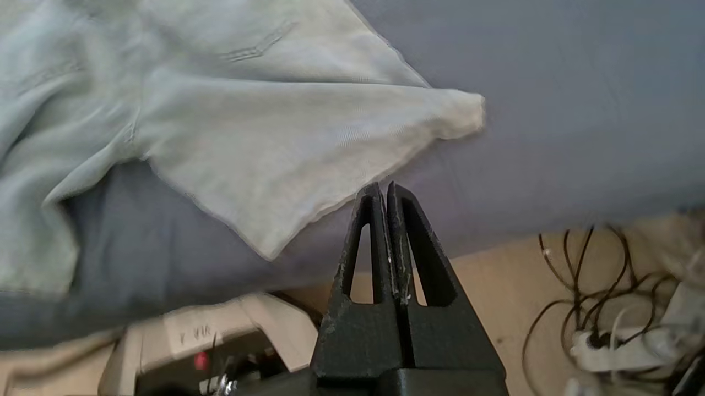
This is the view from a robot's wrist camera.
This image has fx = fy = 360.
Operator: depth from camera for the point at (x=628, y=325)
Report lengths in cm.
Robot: about 90.8 centimetres
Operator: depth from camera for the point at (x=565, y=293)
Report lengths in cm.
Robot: about 99.9 centimetres
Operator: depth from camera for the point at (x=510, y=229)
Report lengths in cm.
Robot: about 42.7 centimetres
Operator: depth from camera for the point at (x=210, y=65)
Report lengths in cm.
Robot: about 41.9 centimetres
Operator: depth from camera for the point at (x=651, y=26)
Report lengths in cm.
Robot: about 41.8 centimetres
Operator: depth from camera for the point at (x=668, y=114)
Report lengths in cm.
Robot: about 39.5 centimetres
